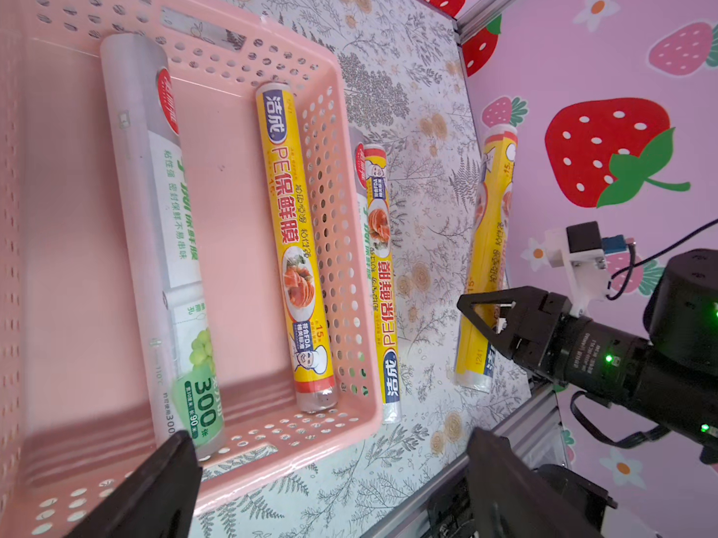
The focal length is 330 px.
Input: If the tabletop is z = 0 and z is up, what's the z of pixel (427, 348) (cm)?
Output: Its height is 0.0 centimeters.
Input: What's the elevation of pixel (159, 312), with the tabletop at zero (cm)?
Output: It's 4.4 centimeters up.
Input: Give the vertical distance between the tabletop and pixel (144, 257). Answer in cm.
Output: Its height is 4.0 centimeters.
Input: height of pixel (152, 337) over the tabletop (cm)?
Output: It's 4.0 centimeters up.
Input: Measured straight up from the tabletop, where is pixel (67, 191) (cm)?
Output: It's 0.0 centimeters up.
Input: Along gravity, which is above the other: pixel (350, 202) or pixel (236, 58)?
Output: It's pixel (350, 202).
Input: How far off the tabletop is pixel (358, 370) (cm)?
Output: Its height is 6.1 centimeters.
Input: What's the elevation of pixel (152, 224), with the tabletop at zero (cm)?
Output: It's 4.4 centimeters up.
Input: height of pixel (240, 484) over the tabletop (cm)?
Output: It's 8.1 centimeters up.
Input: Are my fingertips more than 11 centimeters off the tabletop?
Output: Yep
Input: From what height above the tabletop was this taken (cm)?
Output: It's 31.4 centimeters up.
